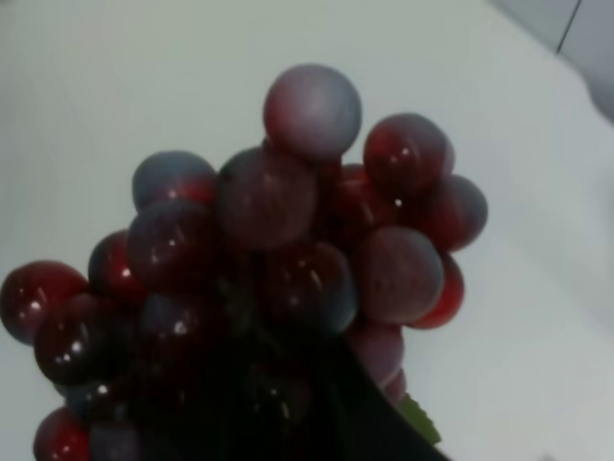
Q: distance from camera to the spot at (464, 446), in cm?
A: 33.7
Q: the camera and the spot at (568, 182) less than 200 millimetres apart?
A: no
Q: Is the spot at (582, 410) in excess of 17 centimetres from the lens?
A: yes
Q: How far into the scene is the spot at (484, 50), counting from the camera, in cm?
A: 47.6
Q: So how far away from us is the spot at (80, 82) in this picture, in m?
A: 0.464
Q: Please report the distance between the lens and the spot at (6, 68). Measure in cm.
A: 47.0
